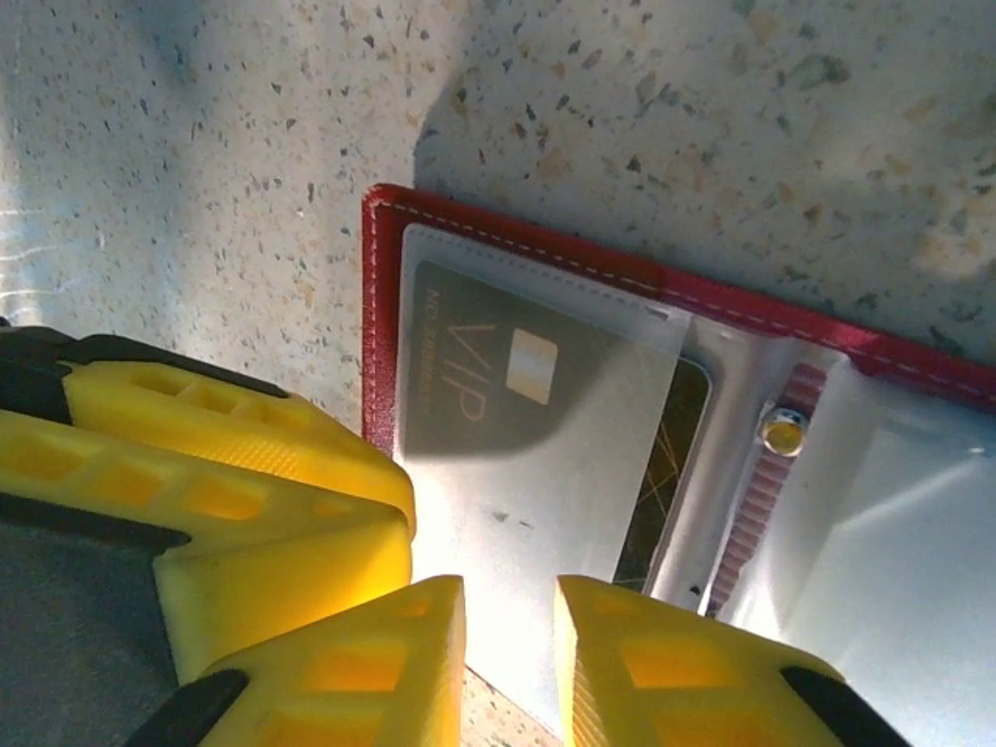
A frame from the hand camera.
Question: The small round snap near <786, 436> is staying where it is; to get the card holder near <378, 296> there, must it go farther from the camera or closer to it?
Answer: closer

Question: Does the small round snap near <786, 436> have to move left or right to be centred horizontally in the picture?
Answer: left

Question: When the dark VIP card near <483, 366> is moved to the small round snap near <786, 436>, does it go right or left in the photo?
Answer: right

